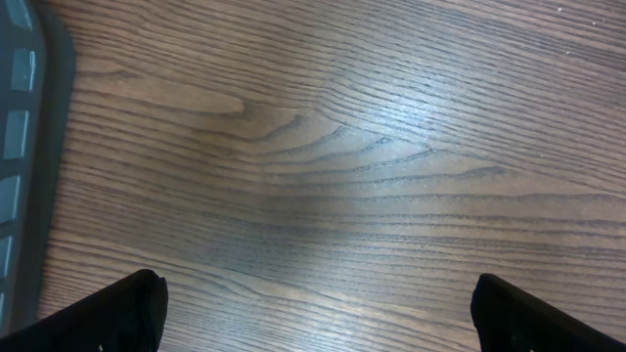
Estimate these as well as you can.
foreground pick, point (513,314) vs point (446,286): point (513,314)
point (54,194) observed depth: 224 millimetres
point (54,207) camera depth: 226 millimetres
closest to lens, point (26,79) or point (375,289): point (26,79)
